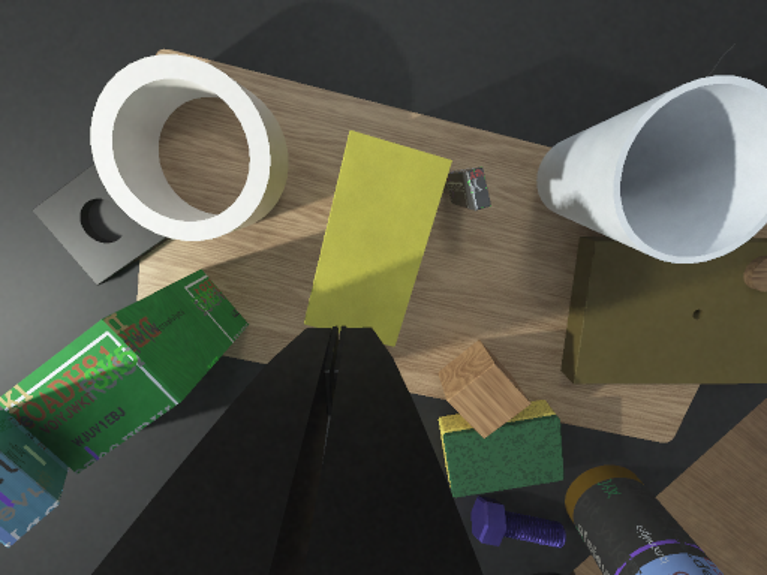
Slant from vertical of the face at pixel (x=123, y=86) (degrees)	89
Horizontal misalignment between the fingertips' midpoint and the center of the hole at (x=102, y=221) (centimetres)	17.6
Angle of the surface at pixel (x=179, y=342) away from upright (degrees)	0
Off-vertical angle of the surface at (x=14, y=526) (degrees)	45
